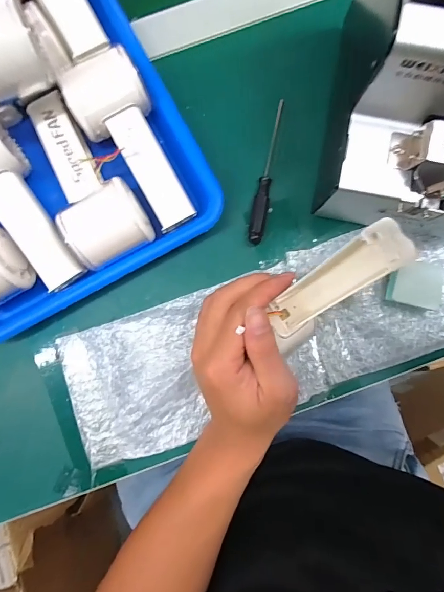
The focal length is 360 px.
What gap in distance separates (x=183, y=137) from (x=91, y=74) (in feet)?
0.27

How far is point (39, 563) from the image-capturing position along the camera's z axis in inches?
29.28

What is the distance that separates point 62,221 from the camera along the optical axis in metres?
0.28

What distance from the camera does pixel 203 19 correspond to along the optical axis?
1.060 feet

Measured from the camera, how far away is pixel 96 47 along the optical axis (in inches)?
11.51

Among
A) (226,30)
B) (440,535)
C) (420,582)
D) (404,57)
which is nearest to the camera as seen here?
(404,57)

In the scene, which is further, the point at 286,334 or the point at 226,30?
the point at 226,30

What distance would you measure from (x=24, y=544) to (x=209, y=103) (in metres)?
0.73

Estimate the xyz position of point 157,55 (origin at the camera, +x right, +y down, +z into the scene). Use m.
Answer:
(-0.056, -0.210, 0.317)

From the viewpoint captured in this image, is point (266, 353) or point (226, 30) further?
point (226, 30)

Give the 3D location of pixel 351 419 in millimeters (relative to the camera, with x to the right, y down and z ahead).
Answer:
(161, 154, 453)

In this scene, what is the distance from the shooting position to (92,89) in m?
0.28

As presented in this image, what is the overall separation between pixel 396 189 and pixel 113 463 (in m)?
0.32

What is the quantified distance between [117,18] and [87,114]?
0.10 m

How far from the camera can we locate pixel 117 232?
29.5 cm

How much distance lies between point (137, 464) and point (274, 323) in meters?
0.18

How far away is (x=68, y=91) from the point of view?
0.28 meters

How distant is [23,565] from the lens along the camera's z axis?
605 mm

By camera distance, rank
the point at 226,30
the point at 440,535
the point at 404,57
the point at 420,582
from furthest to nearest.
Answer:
the point at 226,30
the point at 440,535
the point at 420,582
the point at 404,57

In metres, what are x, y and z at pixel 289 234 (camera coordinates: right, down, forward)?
(0.062, -0.056, 0.334)

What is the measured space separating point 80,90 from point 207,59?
120 millimetres

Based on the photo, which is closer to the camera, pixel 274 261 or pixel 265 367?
pixel 265 367

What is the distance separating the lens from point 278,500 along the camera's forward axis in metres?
0.34
